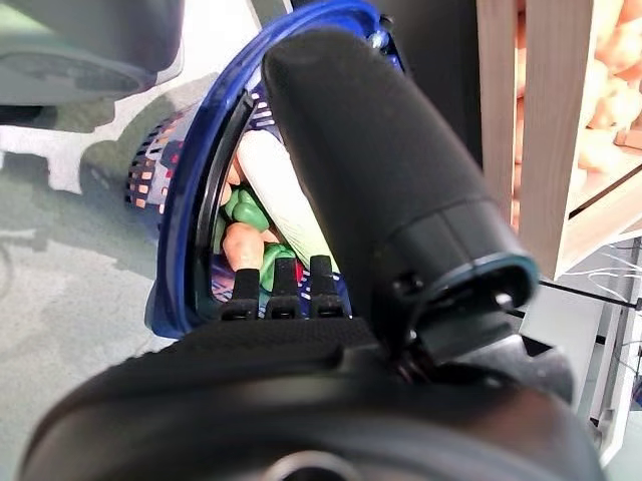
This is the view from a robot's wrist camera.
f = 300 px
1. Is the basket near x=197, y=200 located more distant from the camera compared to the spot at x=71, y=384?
no
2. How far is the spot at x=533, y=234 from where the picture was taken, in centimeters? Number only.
45.3
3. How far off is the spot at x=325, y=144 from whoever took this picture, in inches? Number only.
2.5
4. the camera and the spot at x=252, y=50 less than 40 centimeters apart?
yes
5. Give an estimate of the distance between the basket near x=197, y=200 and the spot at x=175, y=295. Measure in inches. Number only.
2.5
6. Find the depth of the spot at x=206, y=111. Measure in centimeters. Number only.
19.7
